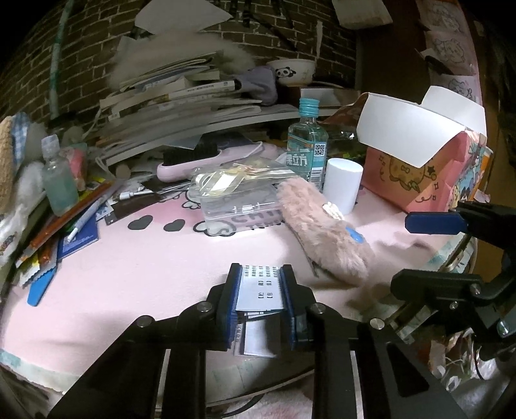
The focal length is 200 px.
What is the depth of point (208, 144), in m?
0.274
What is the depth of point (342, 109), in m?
0.266
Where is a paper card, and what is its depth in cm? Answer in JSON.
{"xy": [260, 291], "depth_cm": 10.0}
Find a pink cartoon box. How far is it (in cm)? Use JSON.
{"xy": [403, 151], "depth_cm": 14.0}
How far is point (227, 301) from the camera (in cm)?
8.5
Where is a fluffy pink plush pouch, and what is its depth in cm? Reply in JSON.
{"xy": [332, 243], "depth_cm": 10.6}
